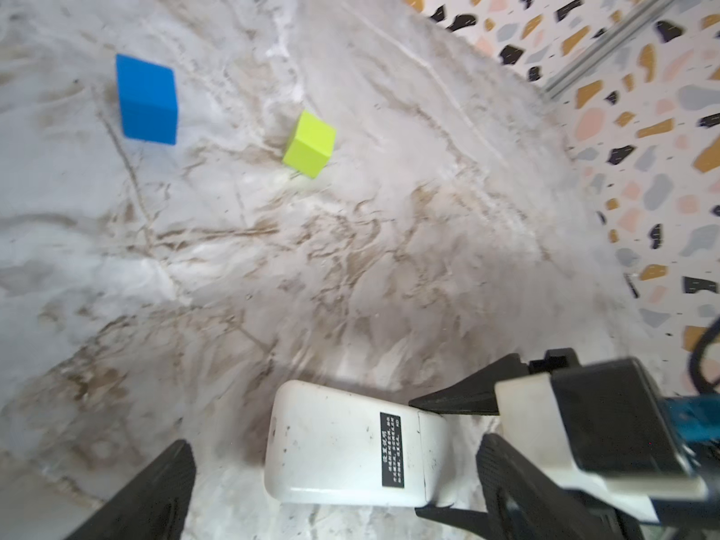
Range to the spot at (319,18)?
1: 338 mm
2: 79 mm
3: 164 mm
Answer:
1
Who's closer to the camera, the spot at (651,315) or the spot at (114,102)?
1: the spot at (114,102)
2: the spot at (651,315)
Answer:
1
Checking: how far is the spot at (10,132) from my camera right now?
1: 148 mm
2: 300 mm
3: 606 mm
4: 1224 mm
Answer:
1
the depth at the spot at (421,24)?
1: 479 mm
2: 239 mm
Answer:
1
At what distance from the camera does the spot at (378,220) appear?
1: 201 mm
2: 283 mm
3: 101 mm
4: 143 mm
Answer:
2
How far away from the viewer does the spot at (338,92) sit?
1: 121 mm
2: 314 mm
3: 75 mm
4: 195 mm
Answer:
2
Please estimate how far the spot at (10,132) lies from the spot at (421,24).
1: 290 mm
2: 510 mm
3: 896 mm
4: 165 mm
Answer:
2
